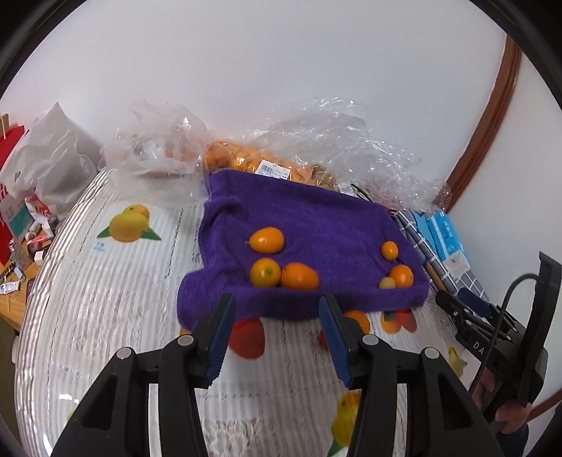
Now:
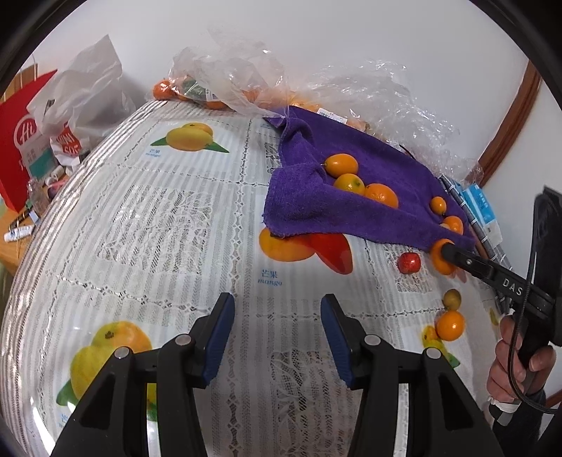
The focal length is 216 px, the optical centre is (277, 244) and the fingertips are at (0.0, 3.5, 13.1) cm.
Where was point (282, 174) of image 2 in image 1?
[187, 284]
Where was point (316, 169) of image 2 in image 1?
[222, 270]
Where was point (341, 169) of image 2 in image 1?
[264, 247]
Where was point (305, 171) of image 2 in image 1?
[208, 277]
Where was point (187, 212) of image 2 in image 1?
[125, 311]
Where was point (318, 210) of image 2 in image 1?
[223, 311]
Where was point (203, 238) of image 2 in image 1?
[137, 335]
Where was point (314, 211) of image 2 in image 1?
[219, 312]
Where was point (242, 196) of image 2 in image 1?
[168, 291]
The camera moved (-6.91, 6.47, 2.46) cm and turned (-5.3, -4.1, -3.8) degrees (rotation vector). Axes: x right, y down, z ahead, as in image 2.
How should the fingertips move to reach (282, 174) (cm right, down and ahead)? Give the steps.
Match in image 1: (187, 284)
Lens distortion: small
Corrected for the turn = (187, 284) rotated by (5.3, 4.1, 3.8) degrees = (204, 258)
Parallax in y = 258 − 174 = 84 px
Pixels from centre = 258 − 244 = 14 px
Depth = (focal length × move down − pixels from centre × move ahead) / parallax = (216 × 6.47 − 14 × 2.46) / 84 = (1397.52 − 34.44) / 84 = 1363.08 / 84 = 16.2 cm
Right of the camera ≈ 0.4 cm
Down from the camera ≈ -5.5 cm
Offset = (right, down, depth) − fingertips = (0.4, -5.5, 16.2) − (0.0, 3.5, 13.1) = (0.4, -9.0, 3.1) cm
If I closed now, would that point be between the fingertips? no
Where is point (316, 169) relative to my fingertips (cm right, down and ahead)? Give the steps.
Match in image 1: (222, 270)
Lens distortion: small
Corrected for the turn = (222, 270) rotated by (5.3, 4.1, 3.8) degrees = (238, 247)
Parallax in x = 238 − 316 = -78 px
Pixels from centre = 238 − 277 = -39 px
Depth = (focal length × move right − pixels from centre × move ahead) / parallax = (216 × (-6.91) − (-39) × 2.46) / (-78) = (-1492.56 − (-95.94)) / (-78) = -1396.62 / (-78) = 17.9 cm
Right of the camera ≈ 3.4 cm
Down from the camera ≈ -6.5 cm
Offset = (right, down, depth) − fingertips = (3.4, -6.5, 17.9) − (0.0, 3.5, 13.1) = (3.4, -10.0, 4.8) cm
If I closed now, would that point be between the fingertips? no
